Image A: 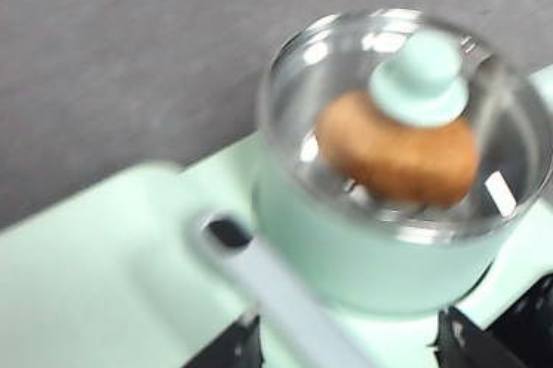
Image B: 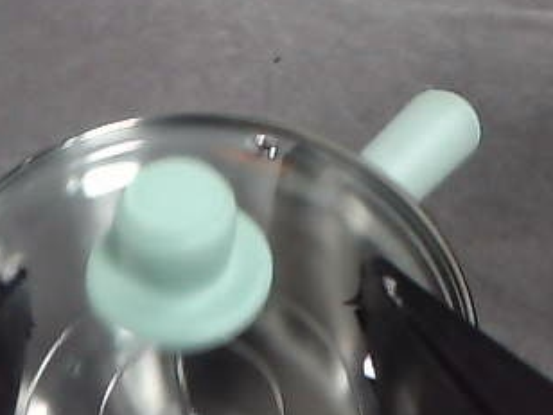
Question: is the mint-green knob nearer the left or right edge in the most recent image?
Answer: left

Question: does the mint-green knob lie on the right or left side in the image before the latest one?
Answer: right

